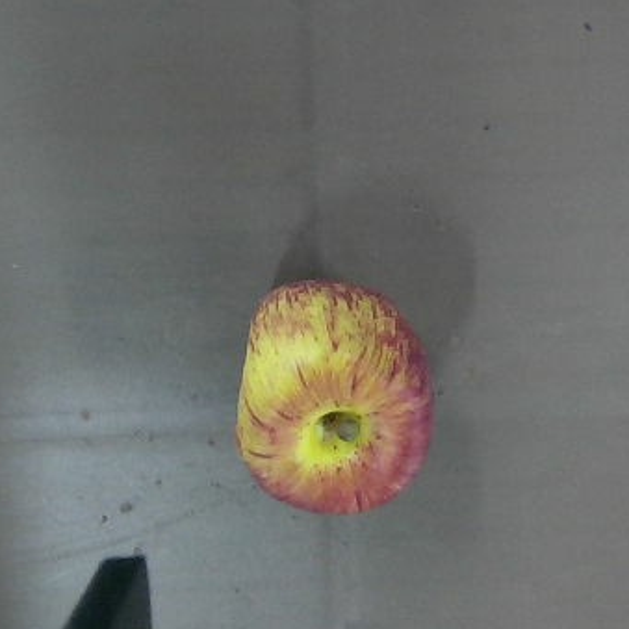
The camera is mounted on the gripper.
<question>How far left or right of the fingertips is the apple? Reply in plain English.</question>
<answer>From here, 1.5 cm left.</answer>
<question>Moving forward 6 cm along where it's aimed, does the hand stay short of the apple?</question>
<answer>yes</answer>
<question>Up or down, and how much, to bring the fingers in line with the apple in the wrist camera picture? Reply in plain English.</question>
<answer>Move 0.8 cm up.</answer>
